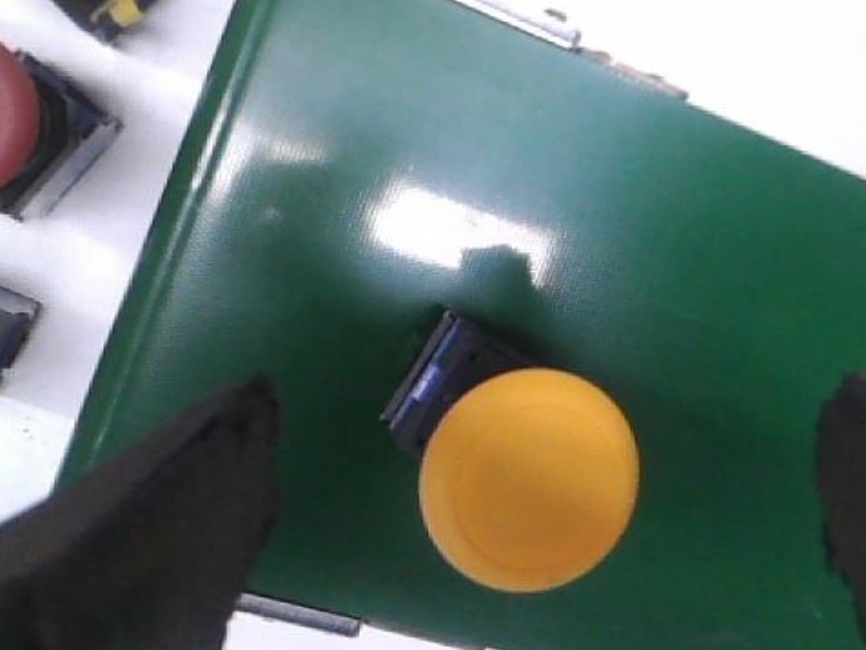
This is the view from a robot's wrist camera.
Which 3D move takes the yellow button seen at (529, 478) to the green conveyor belt seen at (734, 276), stated as camera left/right, up/down and forward/back distances?
2.1in right, 1.3in up and 3.1in forward
is the yellow button less than 3in across
True or false?
true
